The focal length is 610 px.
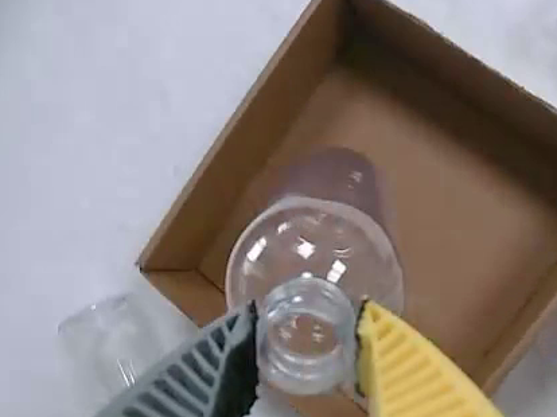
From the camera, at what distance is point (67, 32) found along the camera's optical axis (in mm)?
385

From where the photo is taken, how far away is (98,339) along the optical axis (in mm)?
346

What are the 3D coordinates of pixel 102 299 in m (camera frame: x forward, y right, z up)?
(0.349, -0.099, -0.052)

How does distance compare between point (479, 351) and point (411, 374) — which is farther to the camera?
point (479, 351)

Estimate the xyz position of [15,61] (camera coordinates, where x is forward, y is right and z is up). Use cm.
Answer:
(39.3, -16.3, 9.1)

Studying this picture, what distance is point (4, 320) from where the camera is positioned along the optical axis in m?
0.366

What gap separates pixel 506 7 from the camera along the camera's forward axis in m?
0.309

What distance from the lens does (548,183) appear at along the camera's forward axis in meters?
0.286

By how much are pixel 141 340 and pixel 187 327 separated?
0.092 ft

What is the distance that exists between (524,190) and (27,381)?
29.2 centimetres

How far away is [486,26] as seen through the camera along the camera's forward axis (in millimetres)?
311

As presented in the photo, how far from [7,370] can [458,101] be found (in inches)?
11.58

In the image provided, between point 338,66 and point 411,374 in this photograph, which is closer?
point 411,374

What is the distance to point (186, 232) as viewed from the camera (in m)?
0.302

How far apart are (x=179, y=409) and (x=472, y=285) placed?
0.220m

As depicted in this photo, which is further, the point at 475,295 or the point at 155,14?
the point at 155,14

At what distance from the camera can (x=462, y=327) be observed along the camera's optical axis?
28.7cm
